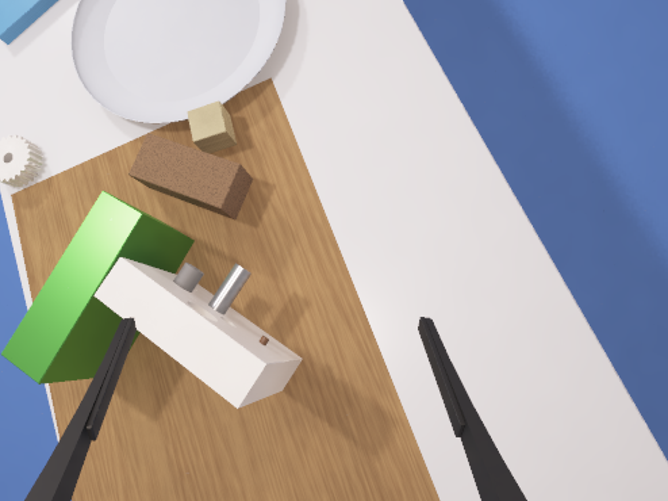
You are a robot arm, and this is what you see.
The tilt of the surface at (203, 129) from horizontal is 1 deg.
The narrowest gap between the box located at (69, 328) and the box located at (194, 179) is 3 centimeters.
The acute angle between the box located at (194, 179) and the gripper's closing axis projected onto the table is 23 deg.
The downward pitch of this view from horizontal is 77 deg.
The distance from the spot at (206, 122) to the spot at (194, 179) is 7 centimeters.
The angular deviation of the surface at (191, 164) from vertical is 90 deg.
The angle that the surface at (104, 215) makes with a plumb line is 90 deg.
